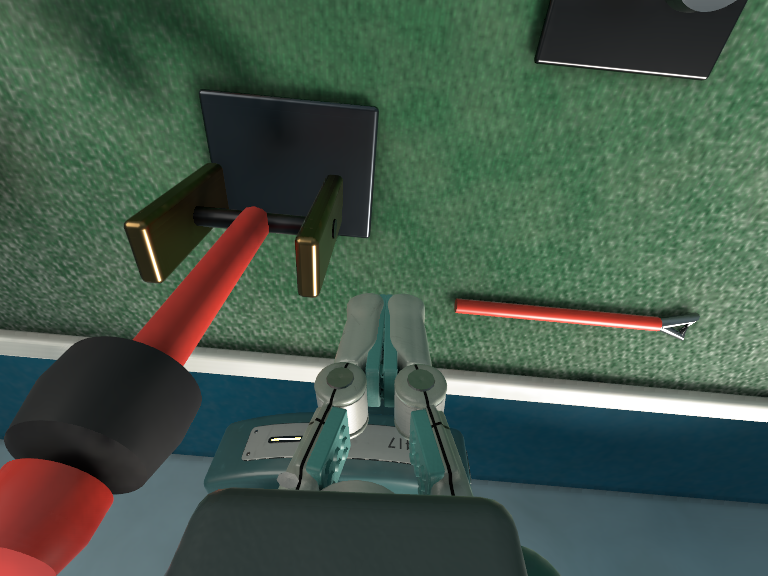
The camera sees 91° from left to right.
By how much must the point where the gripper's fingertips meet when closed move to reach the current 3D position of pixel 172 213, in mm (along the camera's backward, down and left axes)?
(-47, -47, 94)

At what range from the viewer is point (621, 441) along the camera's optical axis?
1.699 meters

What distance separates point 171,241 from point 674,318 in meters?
0.366

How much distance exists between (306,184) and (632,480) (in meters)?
2.313

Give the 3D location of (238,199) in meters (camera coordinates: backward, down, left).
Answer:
(-0.264, -0.062, 0.102)

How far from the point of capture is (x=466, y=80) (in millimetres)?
225

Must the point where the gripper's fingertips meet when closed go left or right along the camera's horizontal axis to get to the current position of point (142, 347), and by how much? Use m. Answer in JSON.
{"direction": "left", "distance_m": 0.060}

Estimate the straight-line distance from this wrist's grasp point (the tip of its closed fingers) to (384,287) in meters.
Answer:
0.195

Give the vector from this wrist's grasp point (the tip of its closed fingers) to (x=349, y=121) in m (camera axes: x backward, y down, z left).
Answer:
(-0.113, -0.116, 0.022)

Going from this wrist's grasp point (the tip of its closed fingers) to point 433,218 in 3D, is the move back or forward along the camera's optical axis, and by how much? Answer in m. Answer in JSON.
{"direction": "forward", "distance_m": 0.157}

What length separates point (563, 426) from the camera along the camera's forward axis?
5.427 ft

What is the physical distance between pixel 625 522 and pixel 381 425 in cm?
205.9

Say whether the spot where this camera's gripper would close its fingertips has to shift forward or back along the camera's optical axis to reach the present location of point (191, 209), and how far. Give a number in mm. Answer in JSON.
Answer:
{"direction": "forward", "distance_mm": 63}

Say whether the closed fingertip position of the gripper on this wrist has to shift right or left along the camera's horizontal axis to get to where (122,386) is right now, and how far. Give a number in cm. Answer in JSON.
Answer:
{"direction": "left", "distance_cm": 5.9}

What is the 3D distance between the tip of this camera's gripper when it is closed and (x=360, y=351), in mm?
20

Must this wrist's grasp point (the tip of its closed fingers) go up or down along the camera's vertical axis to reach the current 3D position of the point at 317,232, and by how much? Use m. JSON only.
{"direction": "up", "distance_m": 0.037}

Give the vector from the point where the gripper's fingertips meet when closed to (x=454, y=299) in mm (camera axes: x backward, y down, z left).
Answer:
(-198, -4, -59)

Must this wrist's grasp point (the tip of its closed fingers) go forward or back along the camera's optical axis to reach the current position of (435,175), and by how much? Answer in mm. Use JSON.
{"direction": "forward", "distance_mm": 139}

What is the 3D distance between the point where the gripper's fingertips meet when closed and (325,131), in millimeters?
166

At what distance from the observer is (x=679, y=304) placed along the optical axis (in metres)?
0.312
